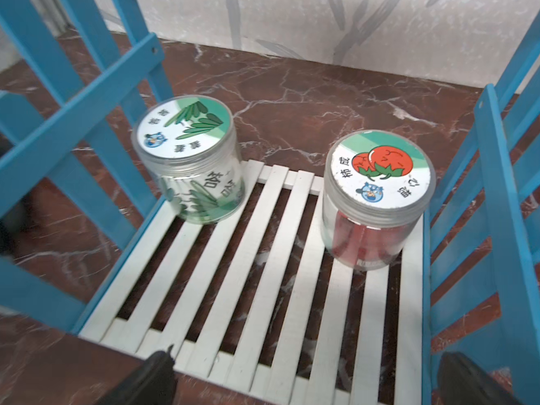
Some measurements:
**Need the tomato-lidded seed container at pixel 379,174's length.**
11.3 centimeters

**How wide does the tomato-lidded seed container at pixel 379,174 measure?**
7.3 centimeters

